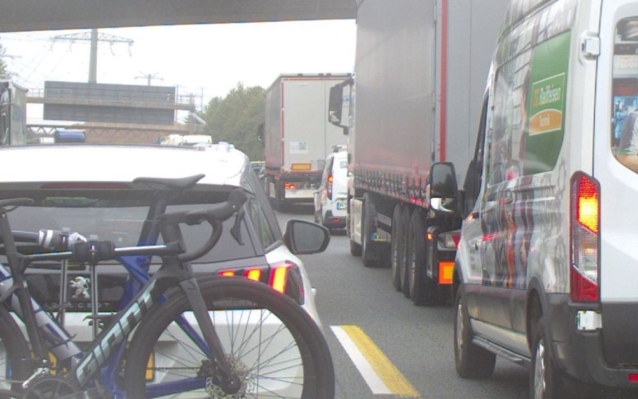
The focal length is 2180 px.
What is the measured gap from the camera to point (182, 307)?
699 centimetres

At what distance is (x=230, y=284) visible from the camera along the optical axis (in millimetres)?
7056

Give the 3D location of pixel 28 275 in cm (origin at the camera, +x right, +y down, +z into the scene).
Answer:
(-94, 24, 699)

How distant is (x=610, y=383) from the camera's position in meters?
10.4

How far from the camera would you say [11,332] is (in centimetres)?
688

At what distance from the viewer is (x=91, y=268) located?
695 centimetres

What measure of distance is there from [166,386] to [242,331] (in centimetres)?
34

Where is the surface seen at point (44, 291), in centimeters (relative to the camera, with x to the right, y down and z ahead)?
(-88, 29, 695)

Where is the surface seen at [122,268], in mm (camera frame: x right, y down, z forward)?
(-628, 221, 6956)

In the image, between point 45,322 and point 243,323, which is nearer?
point 45,322

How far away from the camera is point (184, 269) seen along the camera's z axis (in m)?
6.96

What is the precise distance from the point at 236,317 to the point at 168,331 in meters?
0.40

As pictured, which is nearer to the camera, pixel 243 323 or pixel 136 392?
pixel 136 392

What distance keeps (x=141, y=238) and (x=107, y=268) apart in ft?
0.59

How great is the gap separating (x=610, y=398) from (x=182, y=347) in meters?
3.86

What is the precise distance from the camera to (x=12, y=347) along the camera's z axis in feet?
22.7

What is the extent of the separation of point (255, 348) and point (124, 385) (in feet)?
1.79

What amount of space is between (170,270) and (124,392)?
0.42 meters

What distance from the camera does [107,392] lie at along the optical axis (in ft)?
22.9

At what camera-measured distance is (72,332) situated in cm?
719
